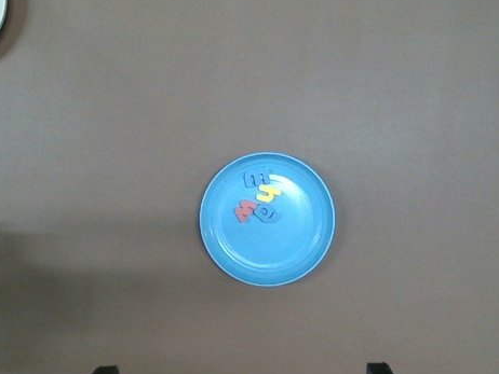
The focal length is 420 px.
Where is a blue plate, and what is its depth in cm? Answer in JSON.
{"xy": [266, 208], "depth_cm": 62.6}
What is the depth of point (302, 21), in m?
0.599
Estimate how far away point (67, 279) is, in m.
0.651
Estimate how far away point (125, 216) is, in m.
0.638
